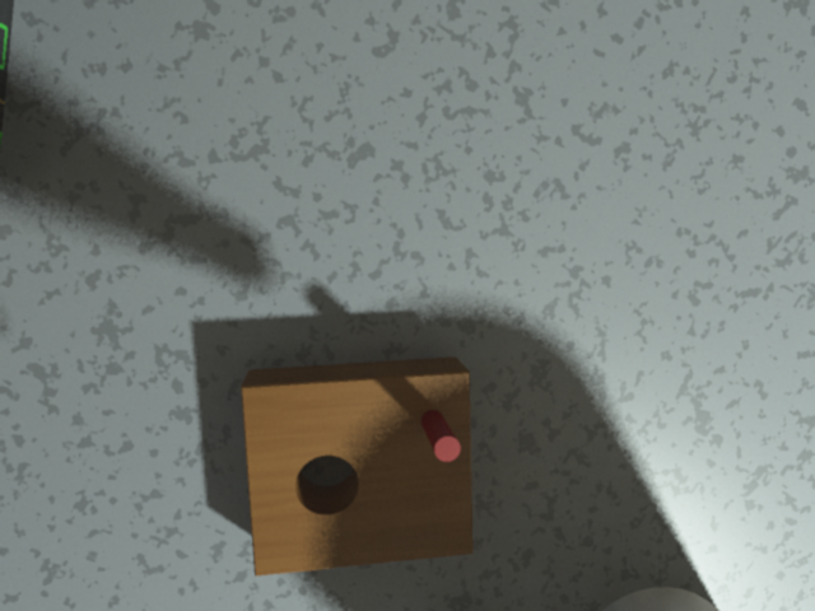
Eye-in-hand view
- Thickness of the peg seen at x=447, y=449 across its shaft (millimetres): 7 mm
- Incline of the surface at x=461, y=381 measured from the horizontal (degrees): 1 degree
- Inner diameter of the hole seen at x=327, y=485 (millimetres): 18 mm
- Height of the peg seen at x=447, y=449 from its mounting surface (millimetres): 22 mm
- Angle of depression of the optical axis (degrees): 79 degrees
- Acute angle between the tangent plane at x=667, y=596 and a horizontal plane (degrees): 83 degrees
